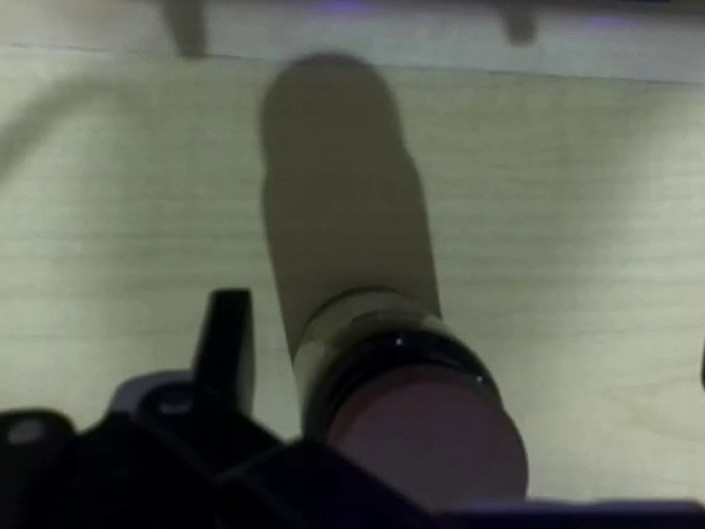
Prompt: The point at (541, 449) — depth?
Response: 26.6 cm

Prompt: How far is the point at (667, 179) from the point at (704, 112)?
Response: 2.3 cm

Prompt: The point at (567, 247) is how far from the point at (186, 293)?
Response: 11.6 cm

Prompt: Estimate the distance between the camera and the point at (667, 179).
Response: 26.0 cm

